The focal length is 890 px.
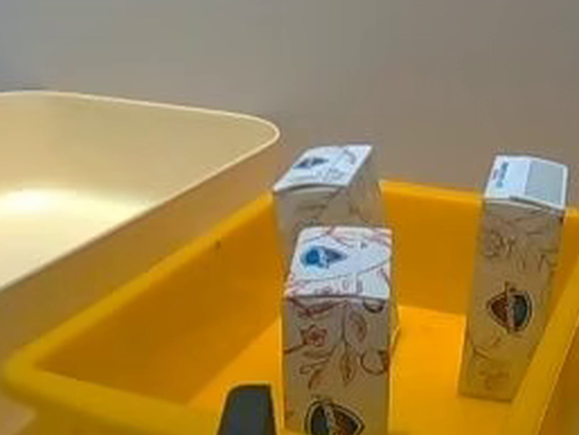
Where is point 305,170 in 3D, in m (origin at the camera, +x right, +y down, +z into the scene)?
(0.008, -0.021, 0.400)

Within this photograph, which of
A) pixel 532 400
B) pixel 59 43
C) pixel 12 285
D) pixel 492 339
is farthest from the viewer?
pixel 59 43

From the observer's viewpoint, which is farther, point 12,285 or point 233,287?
point 233,287

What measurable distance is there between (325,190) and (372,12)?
188 mm

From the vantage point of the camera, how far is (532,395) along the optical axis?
0.922 feet

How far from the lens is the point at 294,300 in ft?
0.93

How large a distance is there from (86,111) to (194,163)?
3.69 inches

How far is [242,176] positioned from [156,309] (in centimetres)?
14.5

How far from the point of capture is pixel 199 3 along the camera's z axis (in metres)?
0.58

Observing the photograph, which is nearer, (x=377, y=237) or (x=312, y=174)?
(x=377, y=237)

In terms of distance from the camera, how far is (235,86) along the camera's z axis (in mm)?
592

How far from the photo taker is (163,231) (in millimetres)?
442

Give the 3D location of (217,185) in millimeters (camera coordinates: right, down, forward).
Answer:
(-37, -17, 485)

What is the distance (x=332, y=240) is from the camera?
322mm

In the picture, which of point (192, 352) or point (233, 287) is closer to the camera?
point (192, 352)

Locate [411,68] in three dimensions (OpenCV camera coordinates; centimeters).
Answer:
(7.3, -8.9, 52.7)

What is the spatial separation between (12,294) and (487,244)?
0.631 feet

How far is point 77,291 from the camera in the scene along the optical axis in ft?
1.29

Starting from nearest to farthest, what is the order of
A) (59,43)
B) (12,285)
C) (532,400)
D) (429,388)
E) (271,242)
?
1. (532,400)
2. (12,285)
3. (429,388)
4. (271,242)
5. (59,43)

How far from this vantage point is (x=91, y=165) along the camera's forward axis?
0.66 metres

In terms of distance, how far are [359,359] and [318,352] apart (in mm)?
13

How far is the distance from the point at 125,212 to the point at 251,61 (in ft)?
0.48

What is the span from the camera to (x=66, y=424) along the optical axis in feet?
0.99
